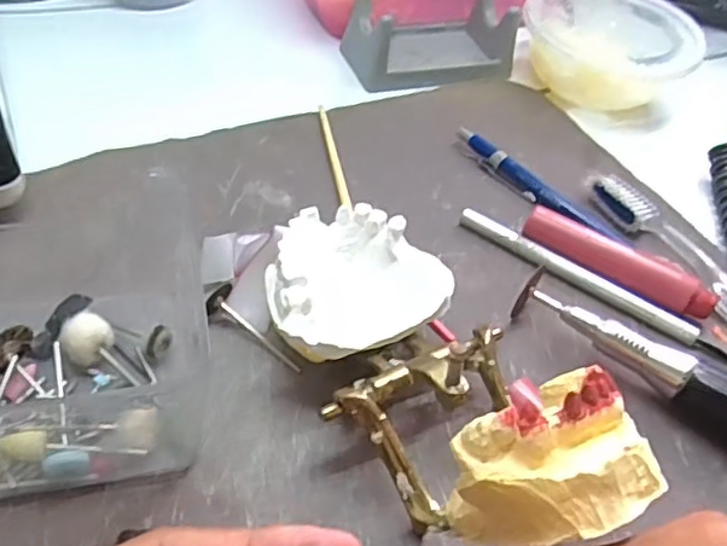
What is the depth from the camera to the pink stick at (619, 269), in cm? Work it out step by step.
Edge pixels: (529, 215), (714, 310)
Actual span across the line of sight: about 9.4 cm
Apparent span = sqrt((714 - 529)^2 + (310 - 215)^2) = 208 px
Focal length: about 700 px
Distance = focal length * actual span / apparent span = 700 * 9.4 / 208 = 31.6 cm
